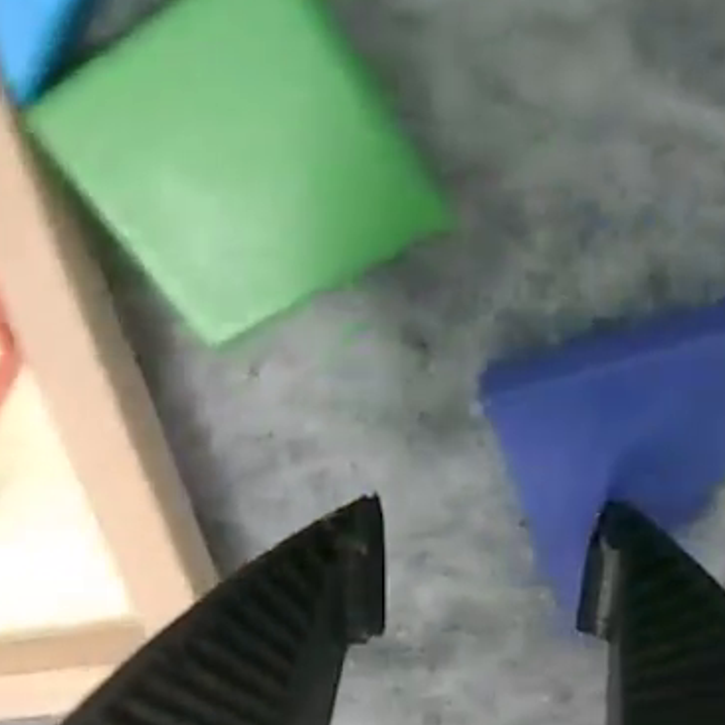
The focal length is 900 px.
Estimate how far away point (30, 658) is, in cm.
14.5
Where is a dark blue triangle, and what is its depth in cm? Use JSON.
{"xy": [676, 407], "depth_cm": 11.9}
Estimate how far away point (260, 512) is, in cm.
13.8
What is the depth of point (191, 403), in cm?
12.9
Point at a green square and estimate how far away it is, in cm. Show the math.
Location: (236, 135)
Opposite edges: (145, 22), (325, 288)
Size in the image = √((325 − 145)² + (288 − 22)²) = 321 px
True size ≈ 3.5 cm
Distance = focal length × true size / size in the image = 900 × 3.5 / 321 = 9.8 cm
